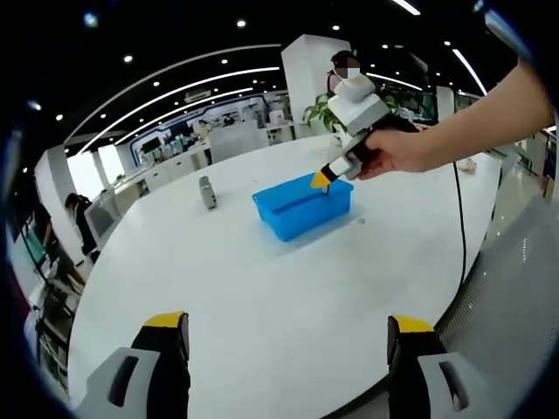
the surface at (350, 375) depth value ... 0.13 meters
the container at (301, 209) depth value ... 0.29 meters
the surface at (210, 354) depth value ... 0.16 meters
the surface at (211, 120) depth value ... 4.29 meters
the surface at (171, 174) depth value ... 2.13 meters
